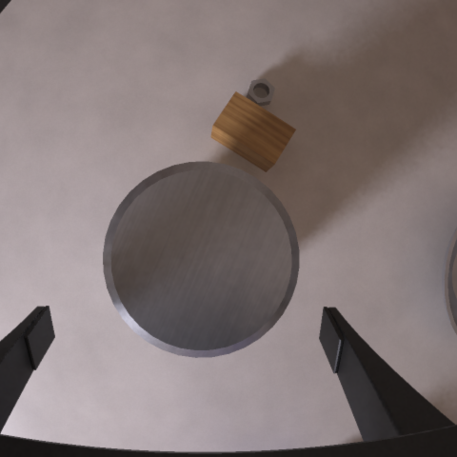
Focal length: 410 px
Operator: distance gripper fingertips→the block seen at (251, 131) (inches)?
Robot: I estimate 4.9 inches.
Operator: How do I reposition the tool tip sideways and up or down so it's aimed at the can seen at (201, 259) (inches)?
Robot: Shift 0.3 inches to the right and 1.1 inches up.
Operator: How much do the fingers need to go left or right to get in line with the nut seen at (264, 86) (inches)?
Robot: Estimate: 1.8 inches to the right.
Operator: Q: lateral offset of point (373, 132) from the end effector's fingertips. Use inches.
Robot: About 4.9 inches to the right, I think.
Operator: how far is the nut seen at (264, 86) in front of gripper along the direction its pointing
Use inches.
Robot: I'd say 5.3 inches.
